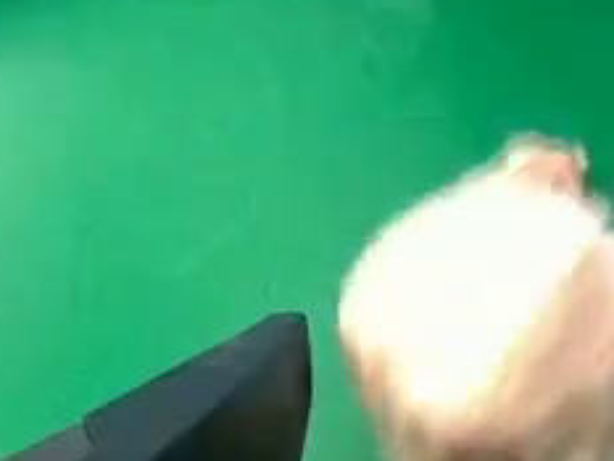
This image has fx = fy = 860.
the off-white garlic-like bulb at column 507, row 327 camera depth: 95 millimetres.
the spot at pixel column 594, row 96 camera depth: 153 millimetres.
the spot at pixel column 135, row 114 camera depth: 199 millimetres.
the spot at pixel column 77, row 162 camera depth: 196 millimetres.
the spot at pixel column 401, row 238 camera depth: 110 millimetres.
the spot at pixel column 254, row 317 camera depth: 153 millimetres.
